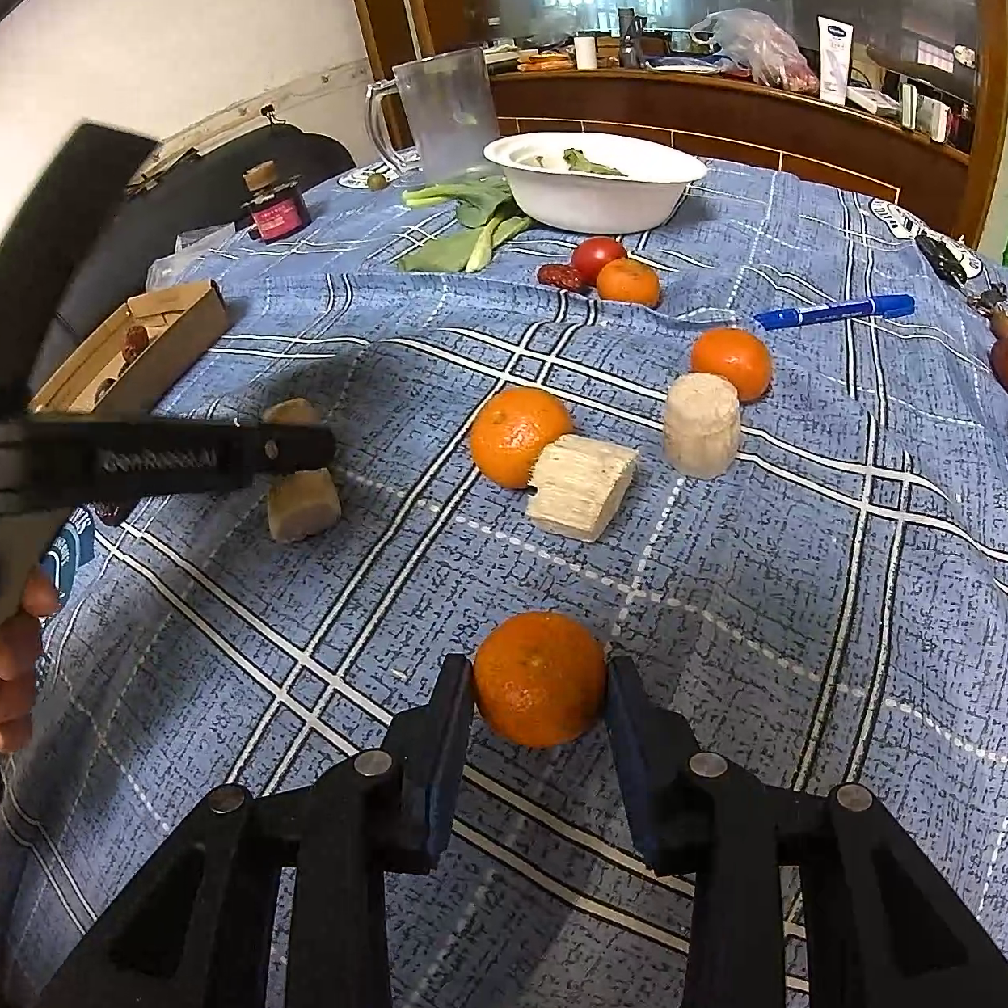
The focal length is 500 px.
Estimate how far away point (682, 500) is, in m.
0.164
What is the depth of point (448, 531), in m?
0.169
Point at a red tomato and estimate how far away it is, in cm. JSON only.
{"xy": [592, 254], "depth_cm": 23.2}
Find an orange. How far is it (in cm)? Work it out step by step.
Location: (538, 669)
Endpoints: (539, 611), (539, 747)
Size in the image = 747 − 611 = 136 px
Physical size ≈ 3.2 cm
Distance = focal length × physical size / size in the image = 500 × 3.2 / 136 = 11.8 cm
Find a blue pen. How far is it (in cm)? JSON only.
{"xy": [879, 305], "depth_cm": 21.4}
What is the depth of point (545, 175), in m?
0.234
